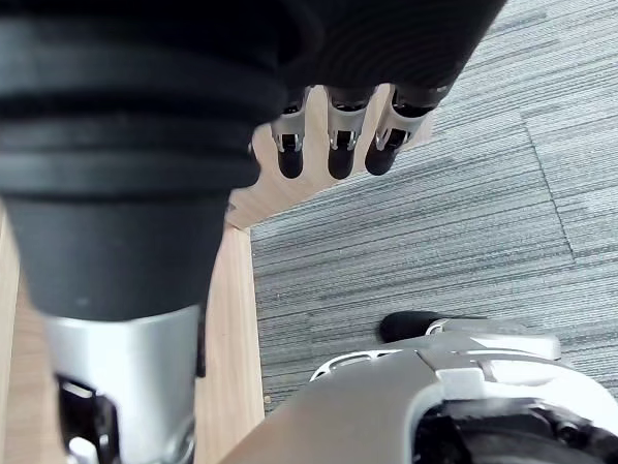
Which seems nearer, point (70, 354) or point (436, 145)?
point (70, 354)

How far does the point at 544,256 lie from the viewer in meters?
0.554

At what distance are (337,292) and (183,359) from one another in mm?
593

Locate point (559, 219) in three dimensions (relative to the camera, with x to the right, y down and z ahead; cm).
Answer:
(44.1, -2.1, 56.6)

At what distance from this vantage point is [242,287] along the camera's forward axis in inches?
26.09

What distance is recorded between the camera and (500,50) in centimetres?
69.8

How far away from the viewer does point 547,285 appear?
53.9cm

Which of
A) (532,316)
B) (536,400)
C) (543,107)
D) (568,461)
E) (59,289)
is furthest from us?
(543,107)

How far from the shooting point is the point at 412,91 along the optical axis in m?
0.111

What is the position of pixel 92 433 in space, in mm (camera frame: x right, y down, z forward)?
(-40, 37, 53)

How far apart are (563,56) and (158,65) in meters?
0.874

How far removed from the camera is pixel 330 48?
0.228ft

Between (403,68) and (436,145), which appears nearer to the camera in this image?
(403,68)

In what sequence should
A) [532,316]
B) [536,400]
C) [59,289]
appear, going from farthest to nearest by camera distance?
[532,316] > [536,400] > [59,289]

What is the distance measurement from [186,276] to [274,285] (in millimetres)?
639

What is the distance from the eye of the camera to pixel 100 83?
0.138 feet

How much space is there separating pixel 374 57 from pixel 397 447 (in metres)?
0.086

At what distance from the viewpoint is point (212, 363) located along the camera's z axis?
0.597 meters

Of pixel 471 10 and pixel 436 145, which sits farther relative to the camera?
pixel 436 145

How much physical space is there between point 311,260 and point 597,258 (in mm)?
499

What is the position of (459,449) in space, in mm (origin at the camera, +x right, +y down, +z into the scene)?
(38, 56, 78)

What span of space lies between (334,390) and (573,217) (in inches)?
25.94

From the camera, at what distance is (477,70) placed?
0.700 meters
